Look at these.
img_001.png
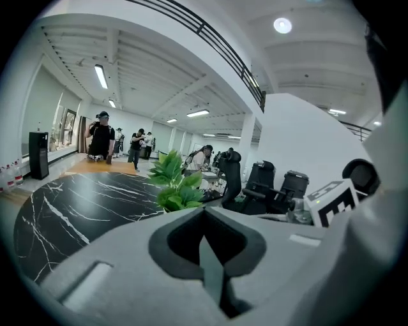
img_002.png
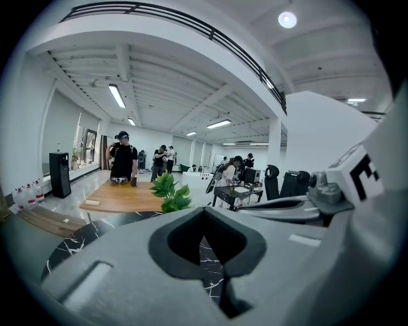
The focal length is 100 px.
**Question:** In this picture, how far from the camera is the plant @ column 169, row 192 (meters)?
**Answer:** 0.47

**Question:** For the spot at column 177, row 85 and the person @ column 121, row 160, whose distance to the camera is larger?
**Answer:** spot at column 177, row 85

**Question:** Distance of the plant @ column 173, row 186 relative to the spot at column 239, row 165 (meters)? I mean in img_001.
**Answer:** 1.37

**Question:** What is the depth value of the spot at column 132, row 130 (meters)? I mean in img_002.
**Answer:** 4.35

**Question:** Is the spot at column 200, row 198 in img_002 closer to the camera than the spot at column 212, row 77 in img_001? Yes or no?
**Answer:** No.

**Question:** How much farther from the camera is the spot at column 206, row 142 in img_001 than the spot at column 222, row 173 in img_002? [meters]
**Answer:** 3.78

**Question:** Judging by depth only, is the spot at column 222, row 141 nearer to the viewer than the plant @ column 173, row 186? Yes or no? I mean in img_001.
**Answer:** No.

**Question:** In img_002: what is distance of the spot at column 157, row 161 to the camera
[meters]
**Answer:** 3.20

